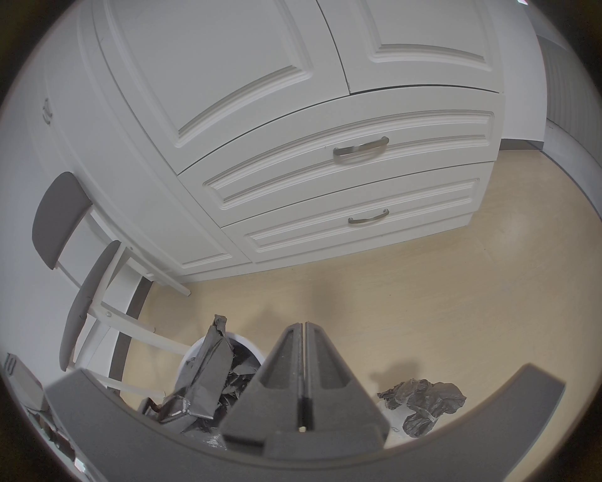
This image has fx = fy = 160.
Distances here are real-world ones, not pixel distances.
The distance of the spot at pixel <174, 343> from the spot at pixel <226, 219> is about 15.9 inches.
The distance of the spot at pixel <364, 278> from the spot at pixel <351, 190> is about 10.6 inches.
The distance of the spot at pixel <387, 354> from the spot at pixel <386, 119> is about 19.9 inches.
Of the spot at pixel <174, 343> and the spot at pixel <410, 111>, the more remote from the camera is the spot at pixel <174, 343>.
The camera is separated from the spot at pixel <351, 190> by 13.7 inches.
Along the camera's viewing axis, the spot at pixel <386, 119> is 9.1 inches out.
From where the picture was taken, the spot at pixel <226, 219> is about 16.3 inches away.
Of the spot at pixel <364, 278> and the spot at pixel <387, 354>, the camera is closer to the spot at pixel <387, 354>.
